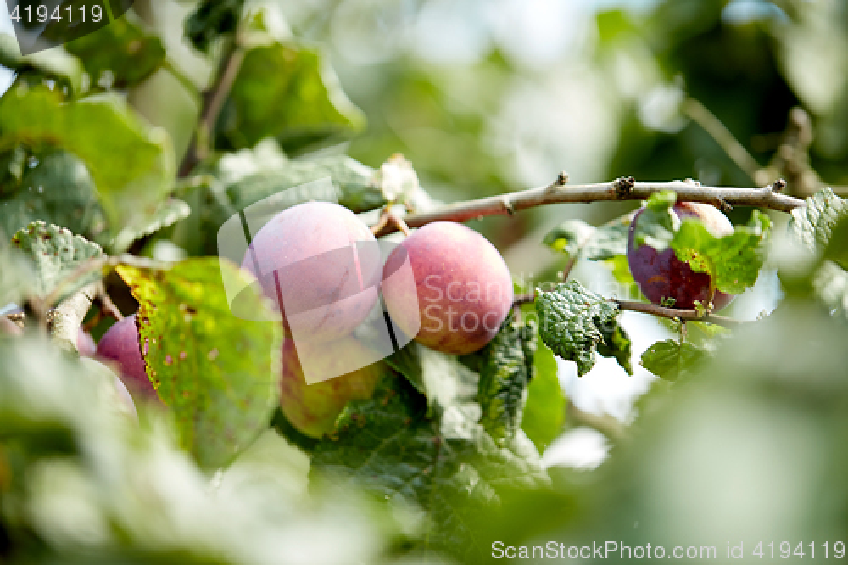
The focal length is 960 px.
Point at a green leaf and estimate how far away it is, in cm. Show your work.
Pixel: (426, 465)
Edge pixels: (338, 425), (545, 484)
Size in the image = sqrt((545 - 338)^2 + (484 - 425)^2) = 215 px
True size ≈ 6.9 cm
Depth = focal length * true size / size in the image = 960 * 6.9 / 215 = 30.8 cm
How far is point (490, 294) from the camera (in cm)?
28.8
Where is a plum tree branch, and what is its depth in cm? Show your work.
Pixel: (601, 194)
Edge pixels: (377, 234), (801, 201)
Size in the image = sqrt((801 - 377)^2 + (234 - 201)^2) = 425 px
True size ≈ 12.7 cm
Depth = focal length * true size / size in the image = 960 * 12.7 / 425 = 28.7 cm
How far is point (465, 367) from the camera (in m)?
0.329
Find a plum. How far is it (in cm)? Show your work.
Pixel: (316, 268)
Edge pixels: (287, 209), (346, 335)
Size in the image = sqrt((346 - 287)^2 + (335 - 209)^2) = 139 px
True size ≈ 4.0 cm
Depth = focal length * true size / size in the image = 960 * 4.0 / 139 = 27.6 cm
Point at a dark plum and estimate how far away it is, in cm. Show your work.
Pixel: (126, 355)
Edge pixels: (114, 324), (148, 397)
Size in the image = sqrt((148 - 114)^2 + (397 - 324)^2) = 81 px
True size ≈ 2.4 cm
Depth = focal length * true size / size in the image = 960 * 2.4 / 81 = 28.4 cm
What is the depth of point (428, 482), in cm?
30.2
